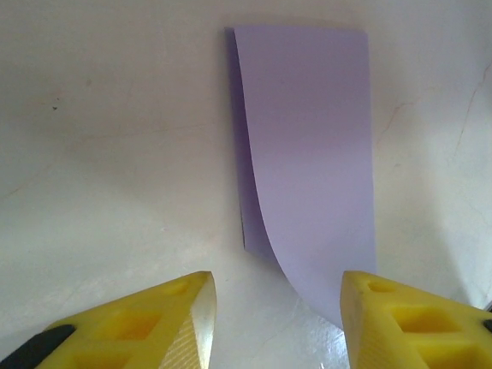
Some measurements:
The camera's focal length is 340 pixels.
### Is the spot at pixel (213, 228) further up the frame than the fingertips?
yes

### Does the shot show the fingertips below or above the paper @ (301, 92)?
below

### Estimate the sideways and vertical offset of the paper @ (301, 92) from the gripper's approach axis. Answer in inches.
0.5 inches to the right / 1.1 inches up

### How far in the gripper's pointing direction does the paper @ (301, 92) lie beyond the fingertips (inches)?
around 4.2 inches

